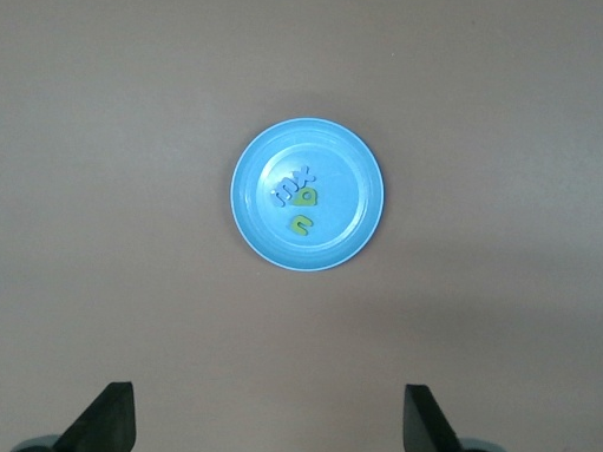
What depth would a depth sensor at the camera report for the blue plate at pixel [346, 162] (centimetres)? Round it.
61
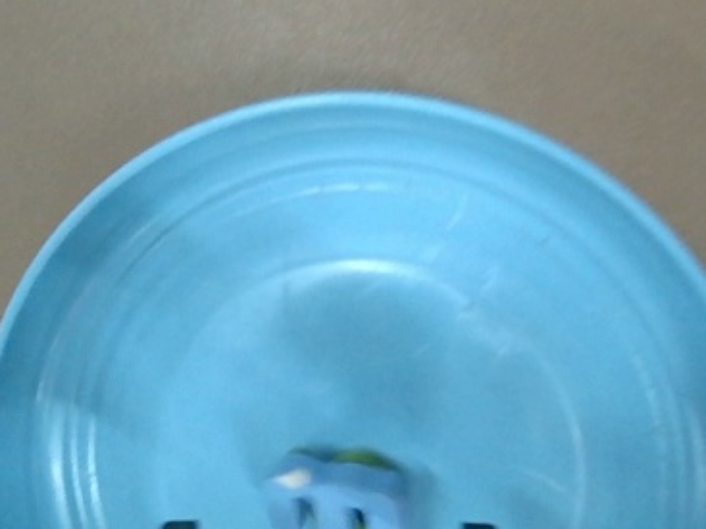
What depth would a depth sensor at the camera report for the point at [156, 462] (centimetres)? Round it.
21
